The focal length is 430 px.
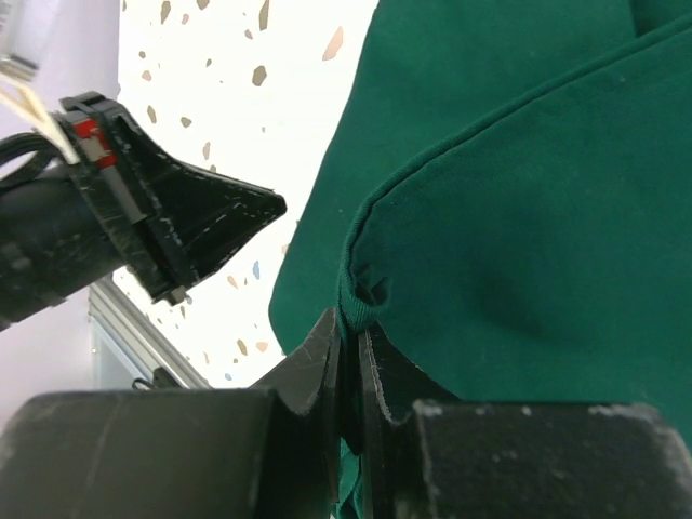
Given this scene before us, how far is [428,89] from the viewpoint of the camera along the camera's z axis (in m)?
0.220

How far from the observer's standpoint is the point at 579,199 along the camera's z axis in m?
0.181

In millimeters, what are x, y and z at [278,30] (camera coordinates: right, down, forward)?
(-58, -180, 322)

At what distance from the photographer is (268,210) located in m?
0.267

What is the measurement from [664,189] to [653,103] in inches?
1.37

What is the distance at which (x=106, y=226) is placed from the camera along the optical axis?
18.6 cm

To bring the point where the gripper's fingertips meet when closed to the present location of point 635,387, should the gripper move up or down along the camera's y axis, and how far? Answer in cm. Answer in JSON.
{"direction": "down", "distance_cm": 3.6}

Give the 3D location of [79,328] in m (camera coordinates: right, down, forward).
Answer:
(-0.454, 0.102, 0.695)

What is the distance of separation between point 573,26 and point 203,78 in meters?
0.315

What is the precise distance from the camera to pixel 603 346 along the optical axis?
7.50 inches

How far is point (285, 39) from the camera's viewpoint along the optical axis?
0.320 meters

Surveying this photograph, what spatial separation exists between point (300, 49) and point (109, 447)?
0.333 meters

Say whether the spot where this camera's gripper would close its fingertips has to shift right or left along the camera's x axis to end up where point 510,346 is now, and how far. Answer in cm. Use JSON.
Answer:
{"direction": "right", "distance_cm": 7.6}

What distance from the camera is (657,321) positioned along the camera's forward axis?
0.180 meters

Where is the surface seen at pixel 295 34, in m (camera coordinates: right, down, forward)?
(-0.044, -0.172, 0.313)

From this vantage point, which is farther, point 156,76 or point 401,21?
point 156,76

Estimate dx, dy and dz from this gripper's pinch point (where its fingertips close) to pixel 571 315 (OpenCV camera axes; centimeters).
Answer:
(10.0, 0.4, 4.3)

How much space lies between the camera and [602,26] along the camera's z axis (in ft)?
0.582

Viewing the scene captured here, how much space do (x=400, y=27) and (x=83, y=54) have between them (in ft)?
1.406

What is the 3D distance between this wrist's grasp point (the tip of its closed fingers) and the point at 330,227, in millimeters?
118

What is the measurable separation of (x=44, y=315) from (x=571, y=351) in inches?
28.31

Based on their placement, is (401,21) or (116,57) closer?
(401,21)

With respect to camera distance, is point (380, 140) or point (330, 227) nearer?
point (380, 140)

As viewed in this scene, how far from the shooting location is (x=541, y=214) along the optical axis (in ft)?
0.610

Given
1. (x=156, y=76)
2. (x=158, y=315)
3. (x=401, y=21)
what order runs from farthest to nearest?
1. (x=158, y=315)
2. (x=156, y=76)
3. (x=401, y=21)

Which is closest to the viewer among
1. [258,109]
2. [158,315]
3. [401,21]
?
[401,21]

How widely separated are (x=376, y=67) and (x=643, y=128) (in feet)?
0.438
